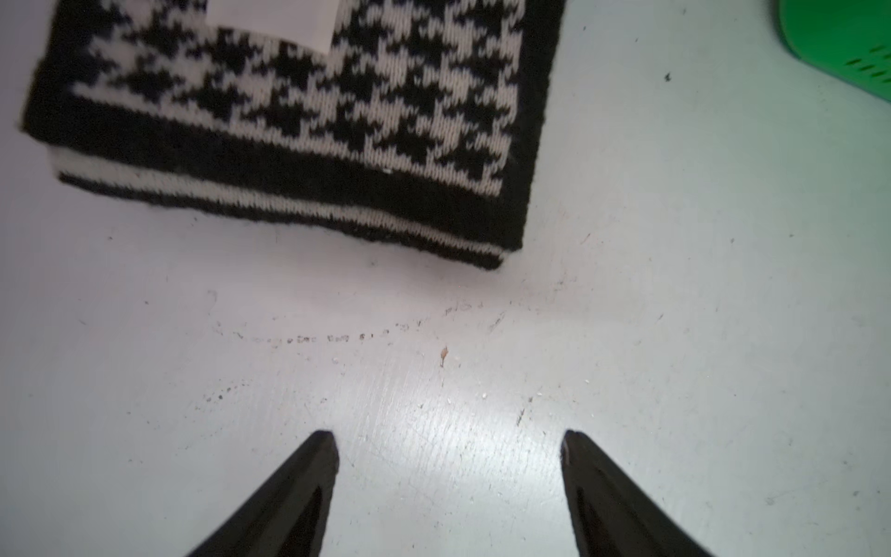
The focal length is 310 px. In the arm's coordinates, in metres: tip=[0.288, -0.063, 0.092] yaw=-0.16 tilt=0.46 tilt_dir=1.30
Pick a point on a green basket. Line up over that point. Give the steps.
Green basket: pixel (812, 22)
Going straight down, the gripper lands at: (438, 366)
Gap right in the picture ≈ 0.191 m
Gap up in the picture ≈ 0.169 m
Picture right, in the arm's axes = (cos(yaw), sin(yaw)) = (cos(-0.16), sin(-0.16)) = (0.987, -0.159)
Picture up, in the arm's axes = (-sin(yaw), cos(yaw)) = (0.159, 0.987)
Move = gap right * picture right + gap up * picture up = 0.191 * (0.987, -0.159) + 0.169 * (0.159, 0.987) = (0.215, 0.136) m
New position = tip + move = (0.288, -0.063) + (0.215, 0.136) = (0.503, 0.073) m
Length of the move = sqrt(0.215^2 + 0.136^2) = 0.254 m
Lined up before the move (within 0.02 m)? 0.254 >= 0.02, so no
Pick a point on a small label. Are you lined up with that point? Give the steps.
Small label: pixel (301, 22)
Going straight down, the gripper lands at: (438, 366)
Gap right in the picture ≈ -0.055 m
Gap up in the picture ≈ 0.143 m
Picture right, in the arm's axes = (cos(yaw), sin(yaw)) = (cos(-0.16), sin(-0.16)) = (0.987, -0.159)
Picture up, in the arm's axes = (-sin(yaw), cos(yaw)) = (0.159, 0.987)
Move = gap right * picture right + gap up * picture up = -0.055 * (0.987, -0.159) + 0.143 * (0.159, 0.987) = (-0.032, 0.150) m
New position = tip + move = (0.288, -0.063) + (-0.032, 0.150) = (0.256, 0.087) m
Length of the move = sqrt((-0.032)^2 + 0.150^2) = 0.153 m
Lined up (within 0.02 m)? 0.153 >= 0.02, so no
